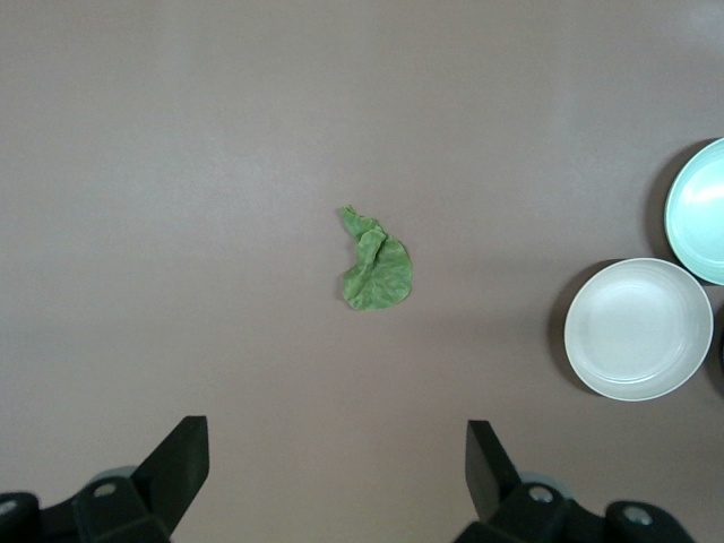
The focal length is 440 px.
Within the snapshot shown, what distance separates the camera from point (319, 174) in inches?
23.38

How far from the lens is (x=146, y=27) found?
574mm

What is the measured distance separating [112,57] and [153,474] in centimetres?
64.3

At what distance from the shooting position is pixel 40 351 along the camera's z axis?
633mm

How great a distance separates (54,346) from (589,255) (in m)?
0.772

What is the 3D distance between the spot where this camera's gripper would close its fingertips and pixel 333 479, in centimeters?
54.2

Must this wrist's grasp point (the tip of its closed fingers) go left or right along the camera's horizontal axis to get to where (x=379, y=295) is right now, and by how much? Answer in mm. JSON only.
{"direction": "right", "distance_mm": 30}

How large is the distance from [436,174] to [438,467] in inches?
16.63

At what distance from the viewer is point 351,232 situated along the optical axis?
60.0 centimetres

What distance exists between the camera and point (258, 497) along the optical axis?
0.655 m

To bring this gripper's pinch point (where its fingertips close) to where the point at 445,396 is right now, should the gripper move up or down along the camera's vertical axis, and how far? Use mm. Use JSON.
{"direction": "down", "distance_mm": 110}

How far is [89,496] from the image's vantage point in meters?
0.102

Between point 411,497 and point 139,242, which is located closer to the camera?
point 139,242

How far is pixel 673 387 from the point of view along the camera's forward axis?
1.964ft

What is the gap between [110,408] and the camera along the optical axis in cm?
64.2

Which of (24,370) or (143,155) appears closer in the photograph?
(143,155)

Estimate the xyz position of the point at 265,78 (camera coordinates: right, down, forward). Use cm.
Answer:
(-13.3, -26.2, 57.9)

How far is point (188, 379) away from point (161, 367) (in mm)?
43

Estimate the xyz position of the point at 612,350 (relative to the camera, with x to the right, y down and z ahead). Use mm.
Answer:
(344, 103, 607)

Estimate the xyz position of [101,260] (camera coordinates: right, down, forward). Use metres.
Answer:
(-0.373, -0.022, 0.615)

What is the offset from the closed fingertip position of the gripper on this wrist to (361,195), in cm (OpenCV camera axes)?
(0.5, -17.3, 43.2)

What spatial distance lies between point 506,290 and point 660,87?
0.330m

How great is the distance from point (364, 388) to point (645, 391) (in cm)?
39.2

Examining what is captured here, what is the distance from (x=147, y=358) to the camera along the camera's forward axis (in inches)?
24.86
